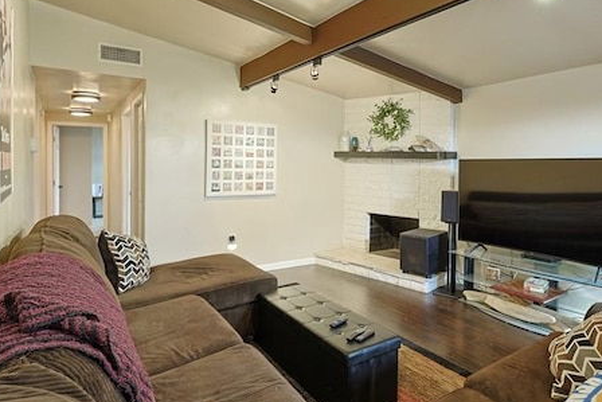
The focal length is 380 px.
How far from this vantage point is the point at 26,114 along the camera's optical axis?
3.08 m

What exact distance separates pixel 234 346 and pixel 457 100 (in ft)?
11.6

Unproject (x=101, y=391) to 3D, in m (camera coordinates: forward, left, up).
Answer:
(0.94, 0.43, -0.42)

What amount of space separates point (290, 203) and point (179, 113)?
1779 millimetres

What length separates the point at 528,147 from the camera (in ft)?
11.5

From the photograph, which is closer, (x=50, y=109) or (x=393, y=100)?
(x=393, y=100)

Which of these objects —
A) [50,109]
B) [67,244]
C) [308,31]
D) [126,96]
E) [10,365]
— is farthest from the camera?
[50,109]

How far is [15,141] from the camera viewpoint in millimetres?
2313

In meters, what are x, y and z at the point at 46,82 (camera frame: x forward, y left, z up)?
(4.57, 2.77, 1.32)

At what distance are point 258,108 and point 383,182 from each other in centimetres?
190

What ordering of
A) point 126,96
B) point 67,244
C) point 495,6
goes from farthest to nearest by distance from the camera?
point 126,96, point 495,6, point 67,244

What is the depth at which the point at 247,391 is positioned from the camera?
61.9 inches

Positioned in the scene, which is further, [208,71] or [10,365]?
[208,71]

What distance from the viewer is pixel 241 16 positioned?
2.77 metres

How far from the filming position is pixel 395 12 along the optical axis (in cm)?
225

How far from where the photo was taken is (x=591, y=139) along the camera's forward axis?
3040mm

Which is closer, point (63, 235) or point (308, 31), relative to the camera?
point (63, 235)

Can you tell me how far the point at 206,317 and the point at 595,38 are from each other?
10.8ft

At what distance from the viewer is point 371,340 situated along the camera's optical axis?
79.0 inches

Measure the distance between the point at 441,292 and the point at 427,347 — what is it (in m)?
1.33

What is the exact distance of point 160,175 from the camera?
443 centimetres

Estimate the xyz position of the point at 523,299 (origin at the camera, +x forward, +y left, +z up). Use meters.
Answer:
(3.30, -2.04, -0.90)

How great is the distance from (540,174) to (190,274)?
304cm
